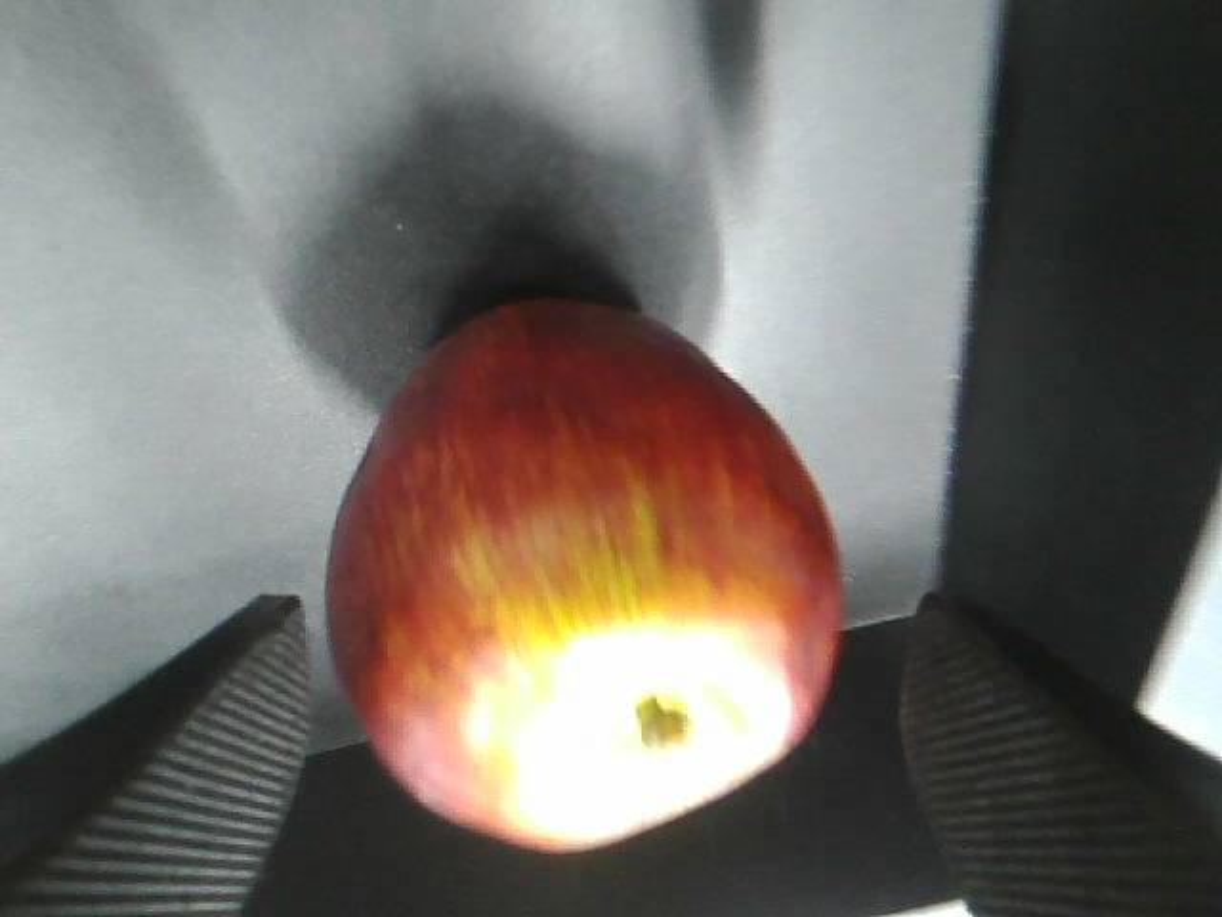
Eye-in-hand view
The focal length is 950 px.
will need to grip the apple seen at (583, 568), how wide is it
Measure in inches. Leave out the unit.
2.7
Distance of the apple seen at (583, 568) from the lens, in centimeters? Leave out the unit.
11.0
